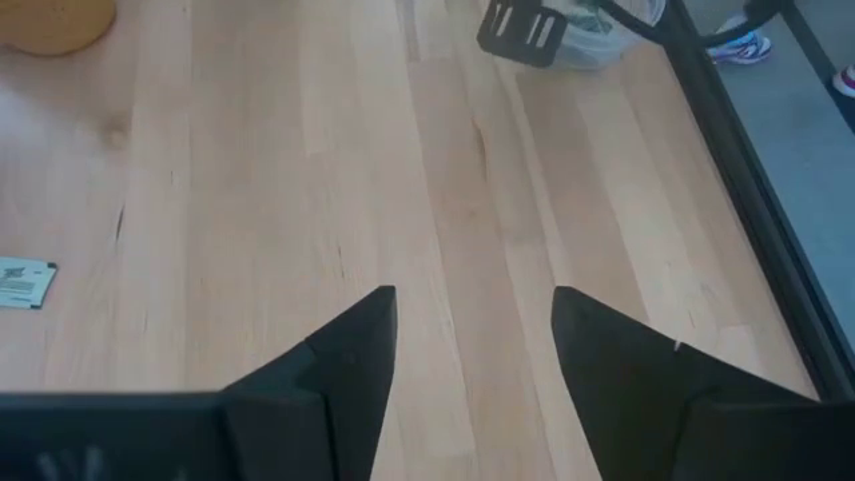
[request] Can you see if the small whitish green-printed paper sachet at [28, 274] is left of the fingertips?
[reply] Yes.
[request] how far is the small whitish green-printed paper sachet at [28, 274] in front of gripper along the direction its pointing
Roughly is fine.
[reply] Approx. 7 in.
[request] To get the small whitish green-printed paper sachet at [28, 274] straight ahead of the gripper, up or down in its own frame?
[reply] Down.
